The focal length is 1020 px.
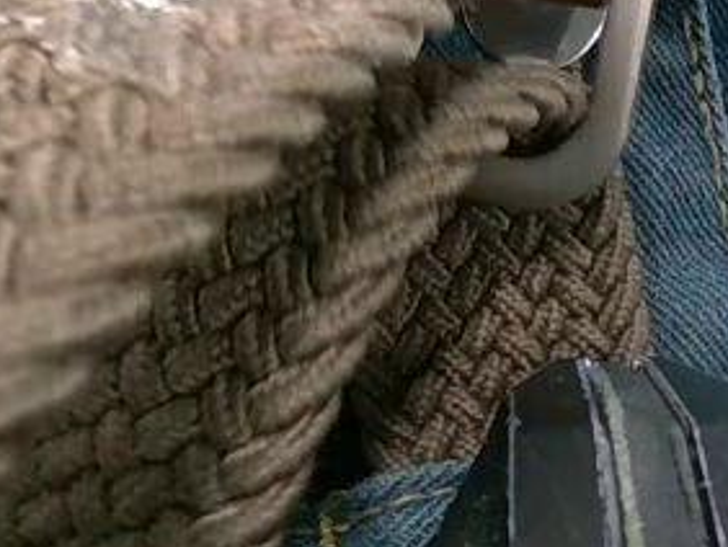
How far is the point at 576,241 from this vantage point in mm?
94

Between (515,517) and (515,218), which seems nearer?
(515,517)

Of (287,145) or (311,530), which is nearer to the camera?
(287,145)

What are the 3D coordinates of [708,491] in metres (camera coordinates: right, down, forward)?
(0.022, 0.014, 0.062)

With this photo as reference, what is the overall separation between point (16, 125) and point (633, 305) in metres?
0.057

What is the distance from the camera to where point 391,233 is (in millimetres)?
76

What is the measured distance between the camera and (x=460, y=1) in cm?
7.1

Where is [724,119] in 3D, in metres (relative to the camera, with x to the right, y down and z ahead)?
(0.041, -0.018, 0.115)

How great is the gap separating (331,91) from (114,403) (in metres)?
0.025

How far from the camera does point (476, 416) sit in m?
0.090

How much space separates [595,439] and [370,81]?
0.093 ft

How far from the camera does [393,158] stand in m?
0.076

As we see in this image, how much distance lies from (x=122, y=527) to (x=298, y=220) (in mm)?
24

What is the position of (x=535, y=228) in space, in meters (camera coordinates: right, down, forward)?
(0.016, -0.004, 0.094)

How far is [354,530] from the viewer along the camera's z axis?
3.33 inches

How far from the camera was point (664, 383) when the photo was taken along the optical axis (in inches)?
3.10

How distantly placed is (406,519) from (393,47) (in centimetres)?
3.9

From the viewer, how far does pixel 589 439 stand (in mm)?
70

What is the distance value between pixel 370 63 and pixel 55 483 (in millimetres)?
33

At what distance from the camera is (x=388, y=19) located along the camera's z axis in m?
0.066
